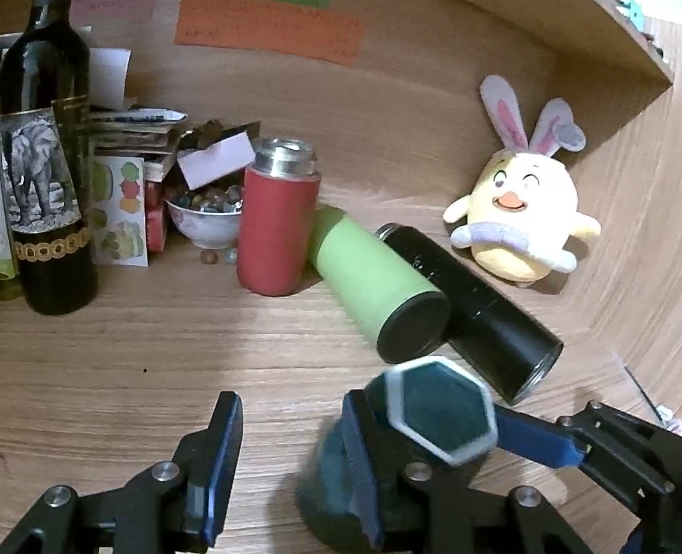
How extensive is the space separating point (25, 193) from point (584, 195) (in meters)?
0.61

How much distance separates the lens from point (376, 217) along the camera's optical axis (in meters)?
0.50

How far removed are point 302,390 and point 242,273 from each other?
0.410 feet

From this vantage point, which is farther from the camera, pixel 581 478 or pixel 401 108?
pixel 401 108

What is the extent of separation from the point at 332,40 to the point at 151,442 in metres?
0.42

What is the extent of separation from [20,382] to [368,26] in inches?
18.95

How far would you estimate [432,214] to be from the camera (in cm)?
53.0

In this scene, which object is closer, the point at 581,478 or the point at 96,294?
the point at 581,478

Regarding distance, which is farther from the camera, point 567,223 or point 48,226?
point 567,223

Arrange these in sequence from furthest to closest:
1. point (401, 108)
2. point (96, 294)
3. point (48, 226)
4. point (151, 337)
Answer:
point (401, 108), point (96, 294), point (151, 337), point (48, 226)

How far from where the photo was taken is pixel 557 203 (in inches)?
15.59

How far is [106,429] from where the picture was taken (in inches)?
6.41

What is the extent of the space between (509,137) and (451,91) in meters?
0.10

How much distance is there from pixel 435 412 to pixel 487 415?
21mm

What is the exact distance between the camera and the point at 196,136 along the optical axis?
0.32 m

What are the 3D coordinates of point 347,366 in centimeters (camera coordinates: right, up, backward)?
(0.5, -6.5, -26.3)

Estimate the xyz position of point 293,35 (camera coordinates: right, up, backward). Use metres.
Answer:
(-0.043, 0.272, -0.346)

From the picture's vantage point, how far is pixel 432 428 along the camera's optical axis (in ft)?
0.38

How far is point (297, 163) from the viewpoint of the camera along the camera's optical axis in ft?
0.88

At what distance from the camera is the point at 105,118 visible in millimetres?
236

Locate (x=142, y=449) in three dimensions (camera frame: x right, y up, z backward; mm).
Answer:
(-105, -92, -161)

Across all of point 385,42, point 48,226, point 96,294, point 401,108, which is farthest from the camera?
point 401,108

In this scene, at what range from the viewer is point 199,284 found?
0.31 m
